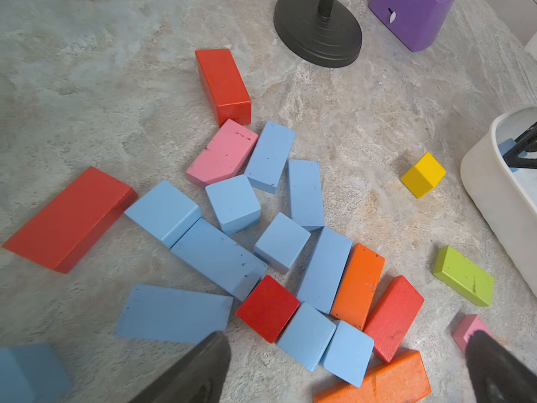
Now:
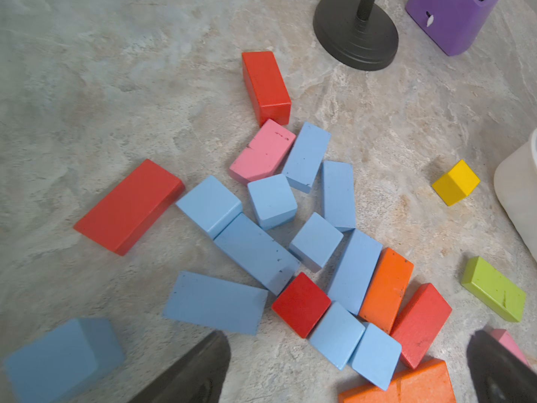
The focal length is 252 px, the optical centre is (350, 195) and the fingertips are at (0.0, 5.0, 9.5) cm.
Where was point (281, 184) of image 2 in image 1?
[242, 185]
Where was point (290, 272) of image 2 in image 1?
[256, 276]
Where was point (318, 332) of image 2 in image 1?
[287, 335]
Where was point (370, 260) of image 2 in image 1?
[340, 257]
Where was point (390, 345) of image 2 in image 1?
[362, 341]
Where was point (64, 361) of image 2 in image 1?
out of view
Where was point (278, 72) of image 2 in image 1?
[235, 70]
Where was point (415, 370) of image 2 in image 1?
[390, 363]
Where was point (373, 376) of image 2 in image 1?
[346, 374]
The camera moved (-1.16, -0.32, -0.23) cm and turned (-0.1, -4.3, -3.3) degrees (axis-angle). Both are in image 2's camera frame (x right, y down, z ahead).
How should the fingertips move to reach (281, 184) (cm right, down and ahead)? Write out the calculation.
Same point in image 1: (242, 185)
Lens distortion: small
Without the rotation = (242, 185) rotated by (0.1, 4.3, 3.3) degrees = (264, 179)
Parallax in x = 264 - 281 = -17 px
Pixels from centre = 264 - 350 = -86 px
Depth = (focal length * move right - pixels from centre * move ahead) / parallax = (252 * (-1.16) - (-86) * (-0.23)) / (-17) = (-292.32 - 19.78) / (-17) = -312.1 / (-17) = 18.4 cm
Right of the camera = (x - centre x) * depth / focal length = (281 - 350) * 18.4 / 252 = -5.0 cm
Down from the camera = (y - centre y) * depth / focal length = (184 - 195) * 18.4 / 252 = -0.8 cm
From the fingertips = (right, down, depth) - fingertips = (-5.0, -0.8, 18.4) - (0.0, 5.0, 9.5) = (-5.0, -5.8, 8.9) cm
Between the fingers? no
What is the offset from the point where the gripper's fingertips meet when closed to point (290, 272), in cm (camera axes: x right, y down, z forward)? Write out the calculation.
Same point in image 1: (256, 276)
Lens distortion: small
Without the rotation = (256, 276) rotated by (0.1, 4.3, 3.3) degrees = (273, 269)
Parallax in x = 273 - 290 = -17 px
Pixels from centre = 273 - 350 = -77 px
Depth = (focal length * move right - pixels from centre * move ahead) / parallax = (252 * (-1.16) - (-77) * (-0.23)) / (-17) = (-292.32 - 17.71) / (-17) = -310.03 / (-17) = 18.2 cm
Right of the camera: about -4.3 cm
Down from the camera: about 5.2 cm
From the fingertips = (right, down, depth) - fingertips = (-4.3, 5.2, 18.2) - (0.0, 5.0, 9.5) = (-4.3, 0.2, 8.7) cm
Between the fingers? no
